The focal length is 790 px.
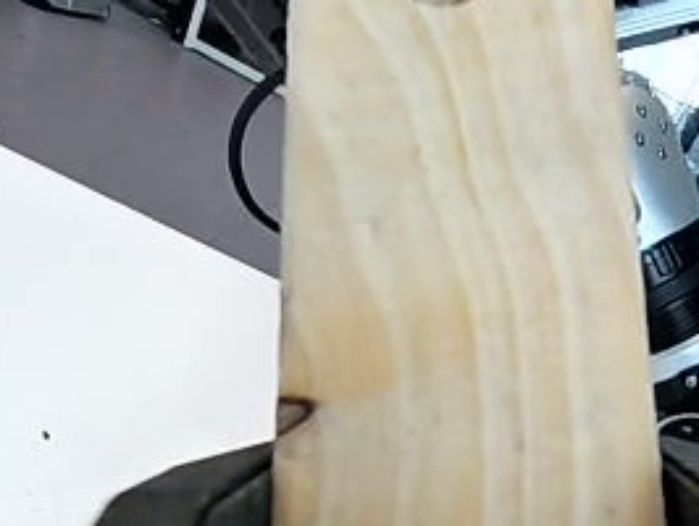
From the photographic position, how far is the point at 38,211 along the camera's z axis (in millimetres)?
607

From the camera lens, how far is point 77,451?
0.39m

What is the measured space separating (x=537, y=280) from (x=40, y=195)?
1.957 ft

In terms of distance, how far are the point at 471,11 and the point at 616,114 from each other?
22 mm

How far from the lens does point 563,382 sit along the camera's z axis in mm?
81

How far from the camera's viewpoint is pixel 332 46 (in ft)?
0.33

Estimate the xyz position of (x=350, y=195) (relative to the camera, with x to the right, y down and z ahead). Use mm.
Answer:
(0, -7, 93)

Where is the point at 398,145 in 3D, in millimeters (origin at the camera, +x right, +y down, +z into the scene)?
(6, -13, 96)

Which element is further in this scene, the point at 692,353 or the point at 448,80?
the point at 692,353

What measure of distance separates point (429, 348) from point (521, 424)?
0.043ft

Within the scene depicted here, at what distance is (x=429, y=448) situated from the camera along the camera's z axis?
0.08 metres

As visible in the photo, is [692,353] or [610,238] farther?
[692,353]

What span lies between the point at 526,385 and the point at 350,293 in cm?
2.2

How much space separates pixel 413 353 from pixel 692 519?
33mm

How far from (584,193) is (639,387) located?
2.4 centimetres

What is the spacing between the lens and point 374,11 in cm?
10.3

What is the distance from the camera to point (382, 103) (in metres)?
0.10

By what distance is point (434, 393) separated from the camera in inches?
3.27

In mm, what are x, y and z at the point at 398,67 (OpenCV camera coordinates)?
(6, -23, 100)

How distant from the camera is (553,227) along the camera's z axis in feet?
0.29
